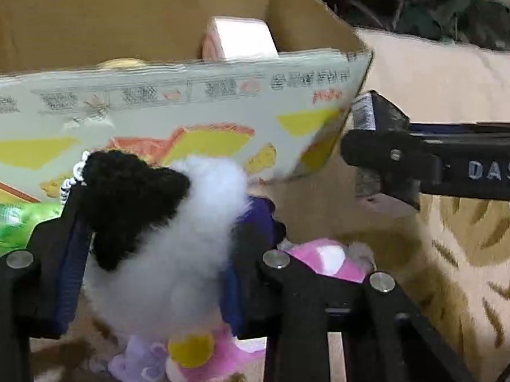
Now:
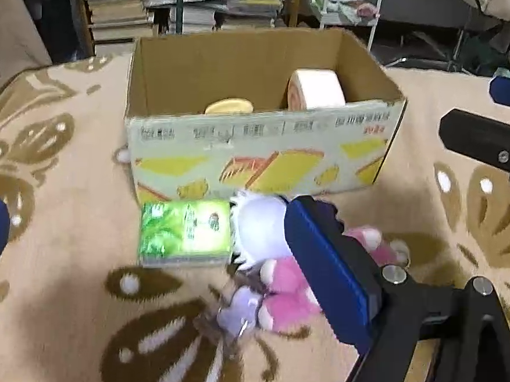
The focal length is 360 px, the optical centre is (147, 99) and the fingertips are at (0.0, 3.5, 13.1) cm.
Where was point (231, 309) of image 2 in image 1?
[126, 355]
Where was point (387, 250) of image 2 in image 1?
[349, 260]
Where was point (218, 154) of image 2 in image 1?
[90, 135]
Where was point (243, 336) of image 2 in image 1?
out of view
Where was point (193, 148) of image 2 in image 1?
[51, 125]
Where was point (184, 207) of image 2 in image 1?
[49, 212]
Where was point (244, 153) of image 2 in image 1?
[130, 131]
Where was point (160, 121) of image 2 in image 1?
out of view
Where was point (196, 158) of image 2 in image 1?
[59, 140]
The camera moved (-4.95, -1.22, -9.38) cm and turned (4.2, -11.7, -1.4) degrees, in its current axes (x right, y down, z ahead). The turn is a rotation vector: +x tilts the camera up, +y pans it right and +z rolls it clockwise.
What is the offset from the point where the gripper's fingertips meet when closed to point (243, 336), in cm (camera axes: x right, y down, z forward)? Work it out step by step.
In image 1: out of view, so can't triangulate
Depth by eye ≈ 23.1 cm
Right of the camera ≈ 7.6 cm
Down from the camera ≈ 18.7 cm
From the fingertips = (right, down, depth) - fingertips = (7.6, 18.7, 23.1) - (0.0, 3.5, 13.1) = (7.6, 15.2, 10.0) cm
Is that point where the fingertips would close? no
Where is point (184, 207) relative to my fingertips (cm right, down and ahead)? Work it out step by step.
In image 1: (49, 212)
Lens distortion: too large to triangulate
Depth by eye ≈ 29.4 cm
Right of the camera ≈ 3.1 cm
Down from the camera ≈ 9.2 cm
From the fingertips = (right, down, depth) - fingertips = (3.1, 9.2, 29.4) - (0.0, 3.5, 13.1) = (3.1, 5.7, 16.3) cm
Is that point where the fingertips would close? no
